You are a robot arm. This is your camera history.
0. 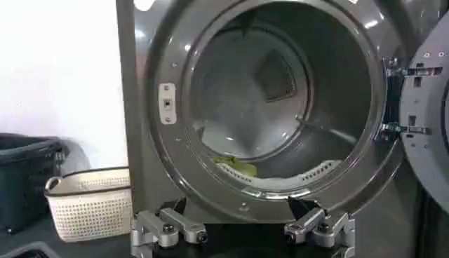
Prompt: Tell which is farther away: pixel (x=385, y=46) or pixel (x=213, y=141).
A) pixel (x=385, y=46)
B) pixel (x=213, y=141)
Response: B

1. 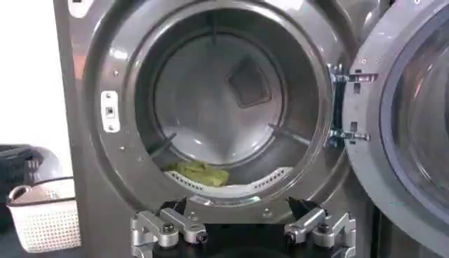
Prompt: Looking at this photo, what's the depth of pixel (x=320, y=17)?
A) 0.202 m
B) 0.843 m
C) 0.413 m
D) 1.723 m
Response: A

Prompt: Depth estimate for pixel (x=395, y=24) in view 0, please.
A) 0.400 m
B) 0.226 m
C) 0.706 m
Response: B

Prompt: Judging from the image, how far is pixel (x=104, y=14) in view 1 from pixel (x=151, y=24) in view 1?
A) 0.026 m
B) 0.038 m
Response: B

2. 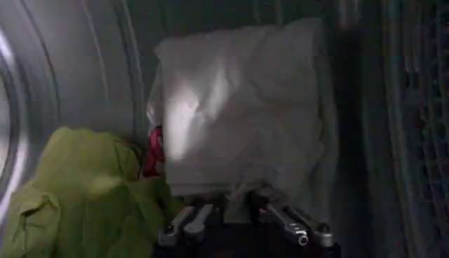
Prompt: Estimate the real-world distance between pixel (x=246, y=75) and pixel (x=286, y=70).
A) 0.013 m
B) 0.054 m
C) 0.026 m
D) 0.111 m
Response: C

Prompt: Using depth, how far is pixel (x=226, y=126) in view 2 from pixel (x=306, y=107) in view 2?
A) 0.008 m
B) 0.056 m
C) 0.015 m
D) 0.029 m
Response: B

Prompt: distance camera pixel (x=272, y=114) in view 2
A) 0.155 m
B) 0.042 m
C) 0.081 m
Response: A

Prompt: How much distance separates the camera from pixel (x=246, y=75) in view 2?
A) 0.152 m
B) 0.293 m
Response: A

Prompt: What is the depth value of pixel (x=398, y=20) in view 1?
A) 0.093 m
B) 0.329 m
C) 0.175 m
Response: C

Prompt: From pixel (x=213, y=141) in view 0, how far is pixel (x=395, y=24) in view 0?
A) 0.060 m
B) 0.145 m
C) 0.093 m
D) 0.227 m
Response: D

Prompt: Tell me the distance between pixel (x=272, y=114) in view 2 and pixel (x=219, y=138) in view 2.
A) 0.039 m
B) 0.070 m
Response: A

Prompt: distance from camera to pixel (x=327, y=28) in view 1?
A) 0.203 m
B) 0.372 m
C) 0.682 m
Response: A

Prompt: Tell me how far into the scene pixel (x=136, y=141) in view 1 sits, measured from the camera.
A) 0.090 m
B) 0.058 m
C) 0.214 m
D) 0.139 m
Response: C

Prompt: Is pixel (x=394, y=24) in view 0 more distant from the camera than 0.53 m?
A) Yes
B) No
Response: B

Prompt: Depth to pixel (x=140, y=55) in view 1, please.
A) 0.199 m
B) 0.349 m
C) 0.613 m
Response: A

